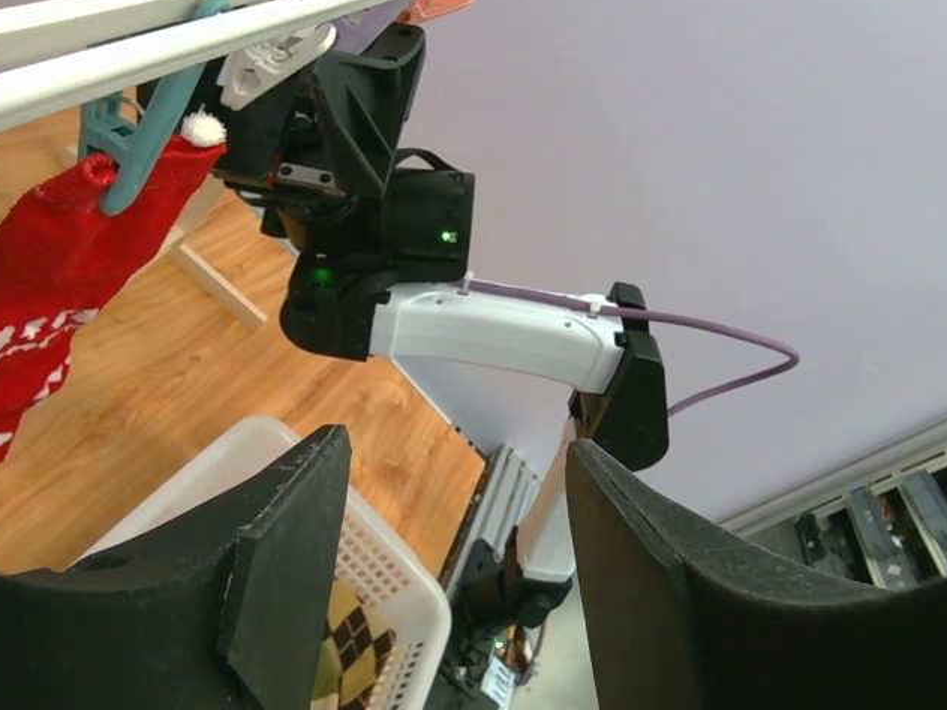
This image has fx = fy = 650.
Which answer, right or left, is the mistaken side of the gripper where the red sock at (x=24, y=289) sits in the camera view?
right
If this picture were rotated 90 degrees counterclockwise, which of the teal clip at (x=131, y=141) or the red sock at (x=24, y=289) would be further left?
the teal clip
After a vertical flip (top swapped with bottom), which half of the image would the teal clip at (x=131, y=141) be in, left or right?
left
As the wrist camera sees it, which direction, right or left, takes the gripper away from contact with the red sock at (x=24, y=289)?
right
